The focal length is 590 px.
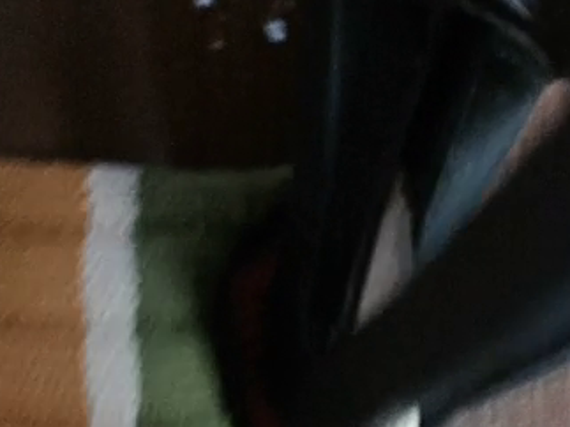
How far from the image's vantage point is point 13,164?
0.07 metres

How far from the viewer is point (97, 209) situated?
76 millimetres

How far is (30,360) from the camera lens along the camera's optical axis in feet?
0.23

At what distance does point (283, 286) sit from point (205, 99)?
0.101 ft

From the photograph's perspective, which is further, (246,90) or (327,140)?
(246,90)

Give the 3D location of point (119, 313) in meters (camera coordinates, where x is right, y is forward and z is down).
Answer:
(-0.022, 0.077, 0.013)

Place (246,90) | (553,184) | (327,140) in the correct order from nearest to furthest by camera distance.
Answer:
(553,184) → (327,140) → (246,90)

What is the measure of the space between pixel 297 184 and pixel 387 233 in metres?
0.01

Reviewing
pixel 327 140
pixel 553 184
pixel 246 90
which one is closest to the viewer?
pixel 553 184

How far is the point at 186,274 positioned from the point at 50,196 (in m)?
0.02

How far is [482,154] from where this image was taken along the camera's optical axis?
80mm

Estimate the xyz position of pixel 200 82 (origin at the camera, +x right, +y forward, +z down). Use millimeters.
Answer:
(-13, 87, -19)

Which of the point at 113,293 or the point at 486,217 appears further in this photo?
the point at 113,293

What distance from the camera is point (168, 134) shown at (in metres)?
0.09

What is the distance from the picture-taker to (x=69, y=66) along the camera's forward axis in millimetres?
77

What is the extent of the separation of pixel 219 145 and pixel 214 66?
0.01 meters

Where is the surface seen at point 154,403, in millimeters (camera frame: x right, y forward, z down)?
(-19, 78, 25)

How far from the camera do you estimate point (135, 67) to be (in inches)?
3.22

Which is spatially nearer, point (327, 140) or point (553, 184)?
point (553, 184)

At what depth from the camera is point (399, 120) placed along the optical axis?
0.232ft

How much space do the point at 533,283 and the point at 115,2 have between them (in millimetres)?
68

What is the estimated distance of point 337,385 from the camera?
6.6cm
